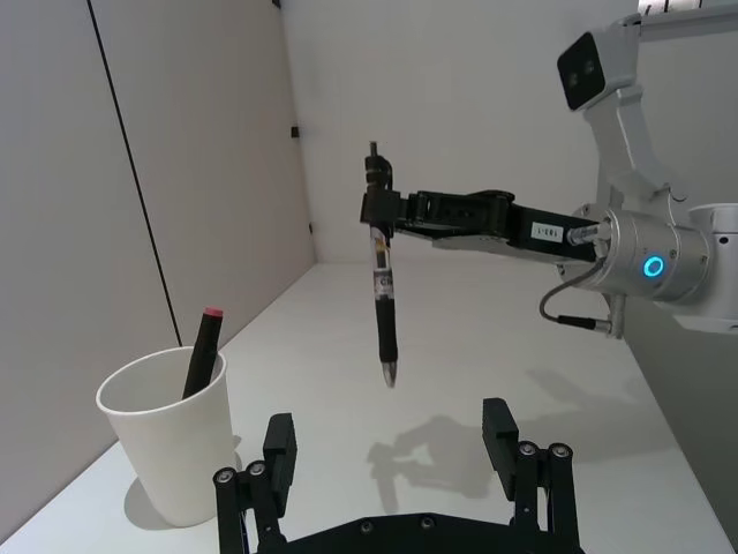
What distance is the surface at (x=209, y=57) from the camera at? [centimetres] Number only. 56.2
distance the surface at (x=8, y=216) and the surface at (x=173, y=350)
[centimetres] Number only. 15.7
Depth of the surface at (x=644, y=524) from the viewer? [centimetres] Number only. 30.4
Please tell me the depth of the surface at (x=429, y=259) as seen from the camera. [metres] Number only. 0.856
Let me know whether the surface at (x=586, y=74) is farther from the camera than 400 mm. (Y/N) N
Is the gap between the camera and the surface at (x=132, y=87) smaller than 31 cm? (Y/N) N
